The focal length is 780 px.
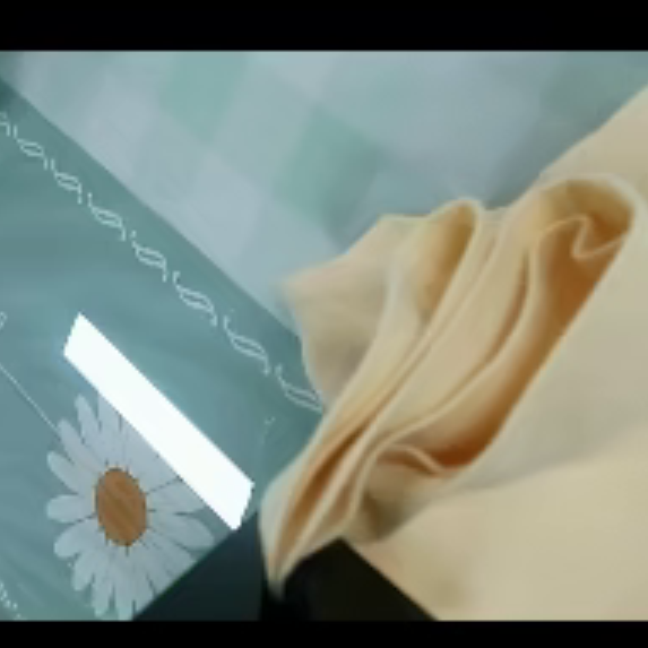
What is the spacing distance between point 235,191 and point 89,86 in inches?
4.34

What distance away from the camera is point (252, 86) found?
1.064 feet

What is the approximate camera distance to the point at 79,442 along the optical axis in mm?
397

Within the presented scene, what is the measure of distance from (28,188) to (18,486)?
0.167 m

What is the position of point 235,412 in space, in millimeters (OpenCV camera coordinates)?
(-38, 38, 335)

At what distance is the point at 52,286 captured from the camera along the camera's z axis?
15.94 inches

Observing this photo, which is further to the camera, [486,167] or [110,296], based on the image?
[110,296]

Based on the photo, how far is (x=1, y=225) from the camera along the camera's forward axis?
1.407 ft

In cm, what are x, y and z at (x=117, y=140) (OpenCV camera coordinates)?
(-9.9, -8.7, 37.2)

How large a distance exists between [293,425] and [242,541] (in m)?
0.151

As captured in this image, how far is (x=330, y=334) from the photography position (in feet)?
0.956

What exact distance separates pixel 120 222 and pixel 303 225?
4.29 inches

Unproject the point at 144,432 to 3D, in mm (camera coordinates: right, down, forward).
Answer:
(-87, 52, 369)

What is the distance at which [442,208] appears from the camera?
0.277 meters

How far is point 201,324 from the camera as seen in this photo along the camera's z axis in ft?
1.133

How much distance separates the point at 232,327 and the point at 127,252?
74 mm

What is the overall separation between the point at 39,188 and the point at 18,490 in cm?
16.9

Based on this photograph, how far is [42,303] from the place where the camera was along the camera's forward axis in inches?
16.14

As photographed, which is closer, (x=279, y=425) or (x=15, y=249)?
(x=279, y=425)

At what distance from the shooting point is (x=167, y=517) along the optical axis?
36.2cm
